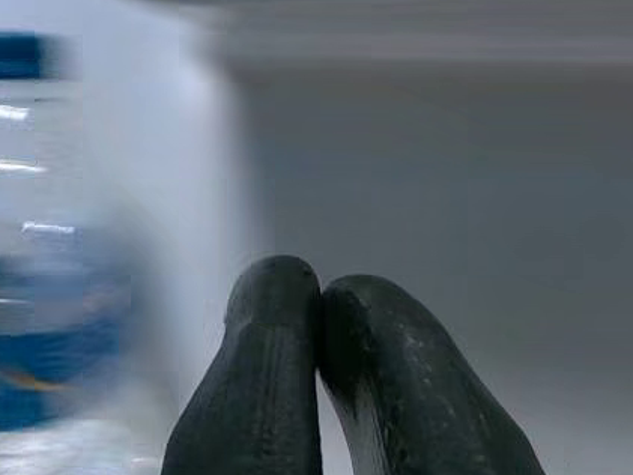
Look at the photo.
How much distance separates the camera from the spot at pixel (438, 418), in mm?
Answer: 62 mm
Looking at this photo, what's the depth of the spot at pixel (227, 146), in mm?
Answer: 176 mm
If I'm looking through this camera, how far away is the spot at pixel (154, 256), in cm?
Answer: 18.6 cm
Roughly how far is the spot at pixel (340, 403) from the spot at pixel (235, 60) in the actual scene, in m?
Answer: 0.111 m
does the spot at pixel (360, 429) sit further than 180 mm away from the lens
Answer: no
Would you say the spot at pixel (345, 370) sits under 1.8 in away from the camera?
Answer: no
